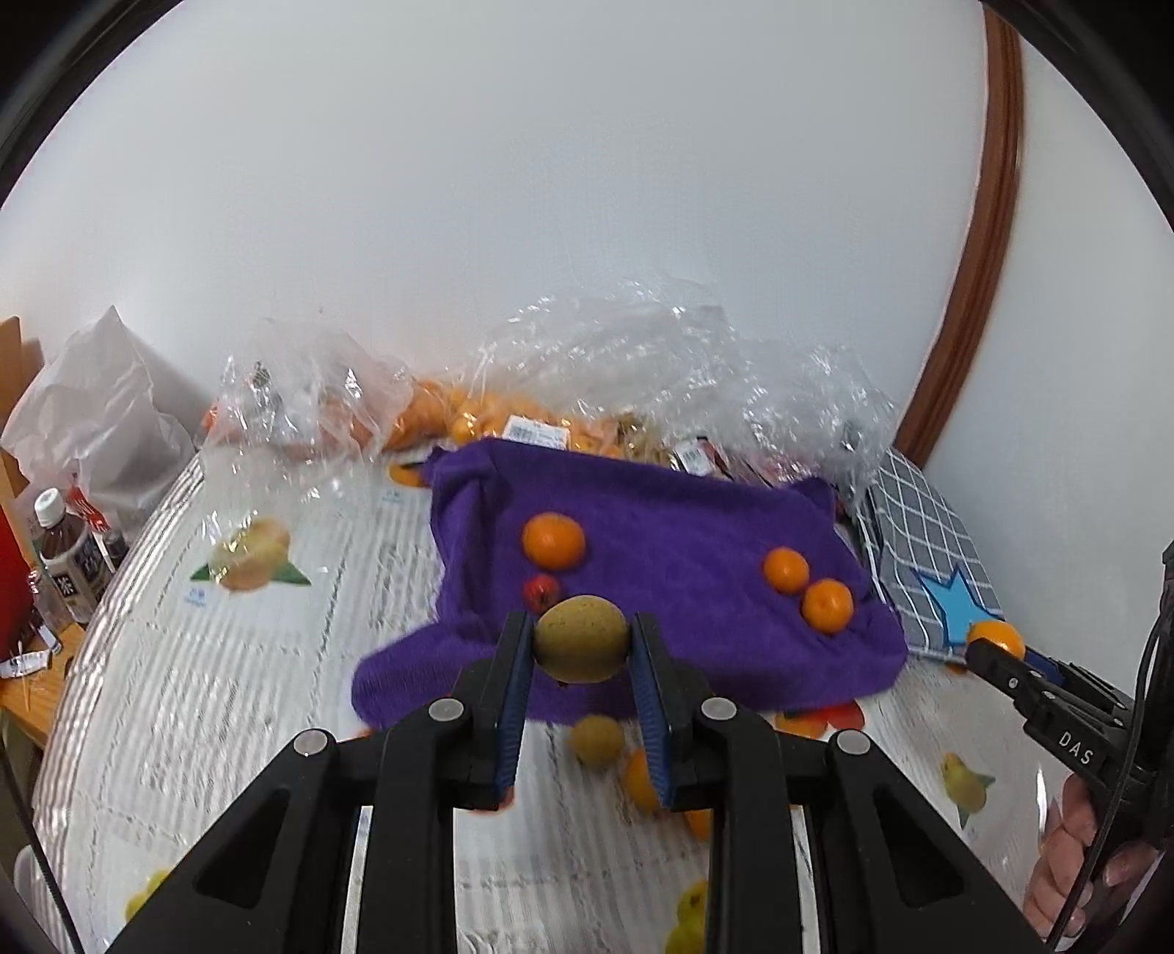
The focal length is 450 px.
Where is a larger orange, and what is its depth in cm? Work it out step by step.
Pixel: (552, 538)
Edges: (522, 542), (585, 542)
Apparent span = 585 - 522 = 63 px
Actual span ≈ 4.2 cm
Distance = focal length * actual span / apparent span = 450 * 4.2 / 63 = 30.0 cm
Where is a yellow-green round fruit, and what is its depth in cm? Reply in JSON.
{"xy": [580, 637], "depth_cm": 11.1}
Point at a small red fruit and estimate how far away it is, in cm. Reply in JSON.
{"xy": [540, 591], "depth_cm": 26.2}
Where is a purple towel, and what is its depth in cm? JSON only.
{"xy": [679, 548], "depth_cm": 35.9}
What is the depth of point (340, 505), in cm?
30.4
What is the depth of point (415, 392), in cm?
40.7
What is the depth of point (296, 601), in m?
0.228
